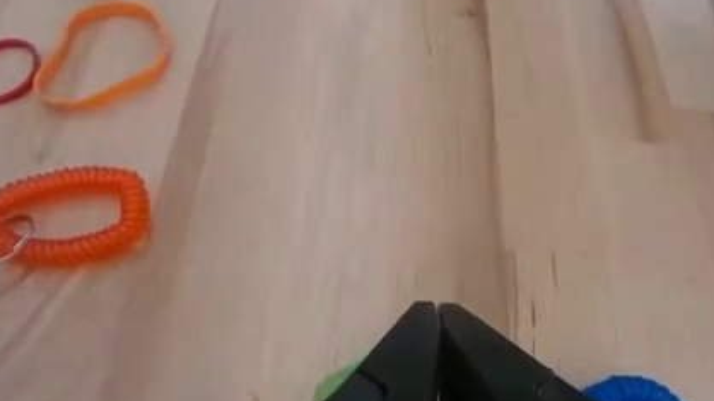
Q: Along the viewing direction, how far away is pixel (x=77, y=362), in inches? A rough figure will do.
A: 7 inches
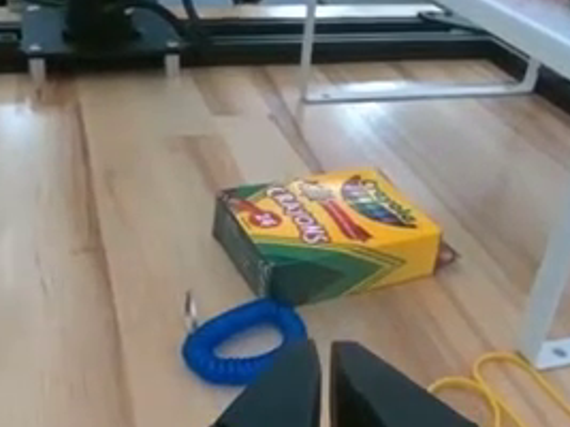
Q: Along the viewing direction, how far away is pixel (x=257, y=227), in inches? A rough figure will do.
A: 13 inches
